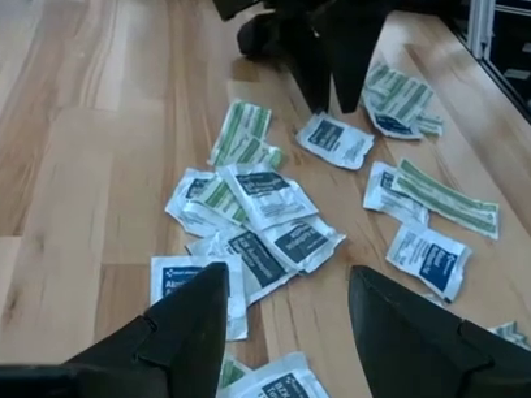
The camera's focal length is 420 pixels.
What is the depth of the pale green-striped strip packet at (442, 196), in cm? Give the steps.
Real size: about 8.6 cm
Endpoints: (398, 175), (497, 223)
Size in the image = sqrt((497 - 398)^2 + (223 - 175)^2) = 110 px
Distance from the camera = focal length * real size / size in the image = 420 * 8.6 / 110 = 32.8 cm
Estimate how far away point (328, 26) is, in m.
0.299
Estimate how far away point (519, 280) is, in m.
0.290
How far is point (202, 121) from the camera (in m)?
0.332
